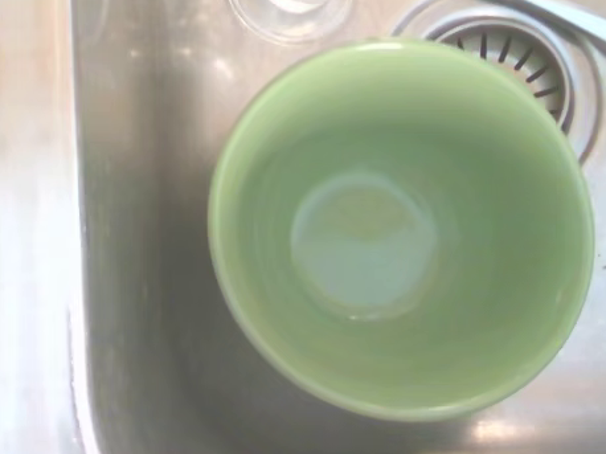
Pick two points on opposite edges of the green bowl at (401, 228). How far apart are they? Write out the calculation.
Physical size: about 15.9 cm
Edges: (209, 230), (593, 230)
Size in the image = 593 - 209 = 384 px
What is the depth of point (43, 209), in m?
0.211
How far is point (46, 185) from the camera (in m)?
0.211
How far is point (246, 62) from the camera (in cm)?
42.6
